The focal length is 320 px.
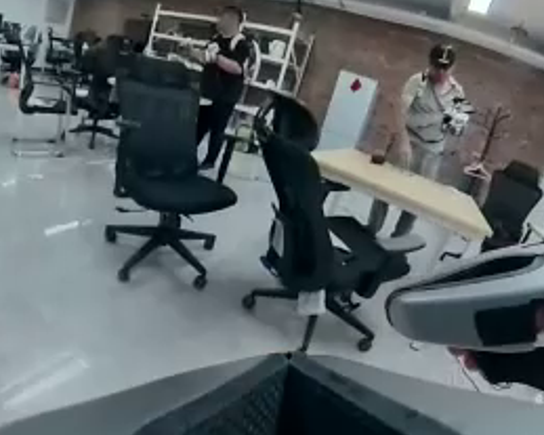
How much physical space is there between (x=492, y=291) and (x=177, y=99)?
191.6cm

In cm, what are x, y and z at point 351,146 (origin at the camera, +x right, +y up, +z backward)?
(106.5, 95.2, -407.8)

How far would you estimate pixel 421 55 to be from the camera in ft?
12.66

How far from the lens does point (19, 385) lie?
2.704ft

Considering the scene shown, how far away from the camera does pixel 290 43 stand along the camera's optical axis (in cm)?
417.4

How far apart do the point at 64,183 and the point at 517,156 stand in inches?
202.38

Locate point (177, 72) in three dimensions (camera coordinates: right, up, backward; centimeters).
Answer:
(-57.7, 87.6, -177.4)

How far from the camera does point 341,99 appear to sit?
403.5 cm

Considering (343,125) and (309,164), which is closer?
(309,164)

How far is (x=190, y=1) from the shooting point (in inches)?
192.46

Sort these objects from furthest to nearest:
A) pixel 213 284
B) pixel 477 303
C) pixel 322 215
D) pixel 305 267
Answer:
pixel 213 284
pixel 305 267
pixel 322 215
pixel 477 303

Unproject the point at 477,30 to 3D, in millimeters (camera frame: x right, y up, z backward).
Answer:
(2753, 2490, -3380)

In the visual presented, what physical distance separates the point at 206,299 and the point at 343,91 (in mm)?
3485

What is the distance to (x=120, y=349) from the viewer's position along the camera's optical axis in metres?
1.11

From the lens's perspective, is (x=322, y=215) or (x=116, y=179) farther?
(x=116, y=179)

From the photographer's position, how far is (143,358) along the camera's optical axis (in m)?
1.11

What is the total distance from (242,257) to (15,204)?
1491 millimetres

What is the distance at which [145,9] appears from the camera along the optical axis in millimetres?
5100

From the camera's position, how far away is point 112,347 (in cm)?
110.2

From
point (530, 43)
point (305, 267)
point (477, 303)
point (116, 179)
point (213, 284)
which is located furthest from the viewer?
point (530, 43)

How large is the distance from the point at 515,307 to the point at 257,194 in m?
2.98

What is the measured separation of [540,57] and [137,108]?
4610 millimetres

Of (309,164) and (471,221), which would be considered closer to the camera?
(309,164)
